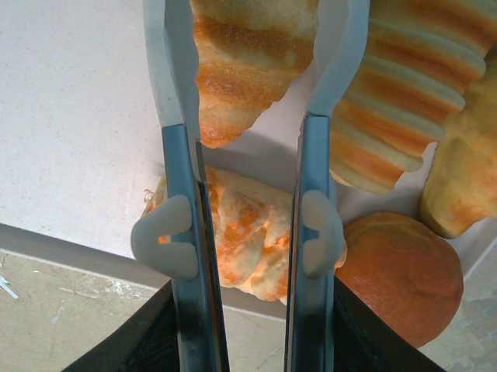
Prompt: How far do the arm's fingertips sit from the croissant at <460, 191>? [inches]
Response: 5.5

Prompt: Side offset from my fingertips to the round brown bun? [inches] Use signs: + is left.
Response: -3.2

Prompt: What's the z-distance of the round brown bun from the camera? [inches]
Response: 6.6

